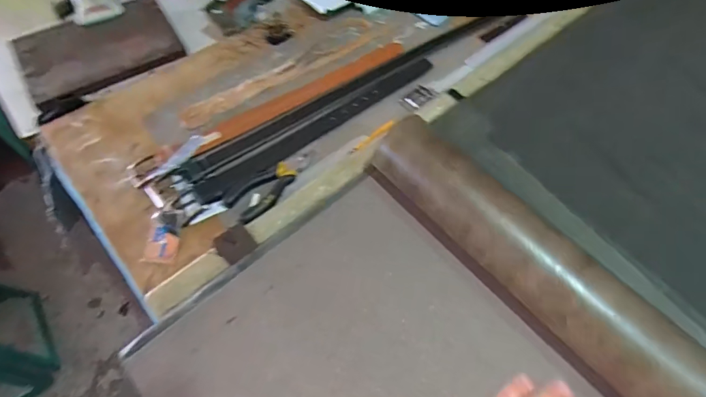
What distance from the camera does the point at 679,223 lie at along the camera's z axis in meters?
0.643

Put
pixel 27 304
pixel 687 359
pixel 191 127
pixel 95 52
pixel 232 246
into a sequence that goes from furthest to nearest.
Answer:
pixel 27 304
pixel 95 52
pixel 191 127
pixel 232 246
pixel 687 359

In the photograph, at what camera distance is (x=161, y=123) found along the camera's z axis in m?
0.652

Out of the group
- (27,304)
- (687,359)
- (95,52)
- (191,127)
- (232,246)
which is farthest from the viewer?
(27,304)

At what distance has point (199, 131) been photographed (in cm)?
64.4

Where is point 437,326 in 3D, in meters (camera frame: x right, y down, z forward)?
(0.106, 0.160, 0.511)

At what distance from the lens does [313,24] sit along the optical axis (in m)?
0.794

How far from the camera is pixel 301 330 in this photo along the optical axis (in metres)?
0.502

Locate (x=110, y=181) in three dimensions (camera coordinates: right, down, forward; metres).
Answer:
(-0.353, -0.025, 0.594)

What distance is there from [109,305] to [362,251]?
111.3cm

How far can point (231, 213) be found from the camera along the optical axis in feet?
1.968

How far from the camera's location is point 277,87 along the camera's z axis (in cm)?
71.9

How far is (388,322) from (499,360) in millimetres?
137

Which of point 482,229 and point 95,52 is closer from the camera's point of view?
point 482,229

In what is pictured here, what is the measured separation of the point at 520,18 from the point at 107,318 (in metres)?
1.436

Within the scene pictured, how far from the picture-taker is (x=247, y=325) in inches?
19.51

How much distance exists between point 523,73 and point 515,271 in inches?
14.97

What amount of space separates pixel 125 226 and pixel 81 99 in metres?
0.257

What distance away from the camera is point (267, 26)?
2.468 ft

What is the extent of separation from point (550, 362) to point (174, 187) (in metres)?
0.554

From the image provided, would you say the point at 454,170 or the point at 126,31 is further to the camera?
the point at 126,31

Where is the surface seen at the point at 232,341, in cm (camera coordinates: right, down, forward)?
(-14.3, 16.9, 48.3)

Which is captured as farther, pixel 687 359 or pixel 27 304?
pixel 27 304
